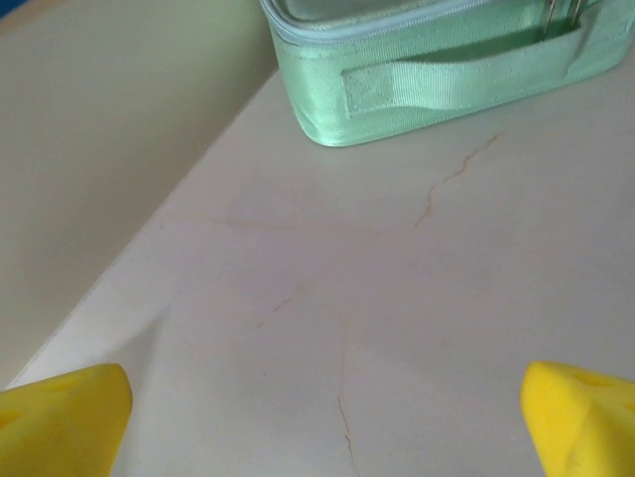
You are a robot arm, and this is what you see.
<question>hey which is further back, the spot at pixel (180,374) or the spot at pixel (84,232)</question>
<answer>spot at pixel (84,232)</answer>
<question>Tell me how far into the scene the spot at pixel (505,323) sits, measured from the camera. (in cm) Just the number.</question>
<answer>19.4</answer>
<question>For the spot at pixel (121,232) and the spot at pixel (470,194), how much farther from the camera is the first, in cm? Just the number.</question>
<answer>5.4</answer>
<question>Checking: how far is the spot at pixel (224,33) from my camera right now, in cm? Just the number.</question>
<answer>34.8</answer>
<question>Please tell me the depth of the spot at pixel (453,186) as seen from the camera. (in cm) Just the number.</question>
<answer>24.8</answer>
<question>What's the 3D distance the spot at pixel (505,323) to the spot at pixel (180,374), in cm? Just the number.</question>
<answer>17.5</answer>
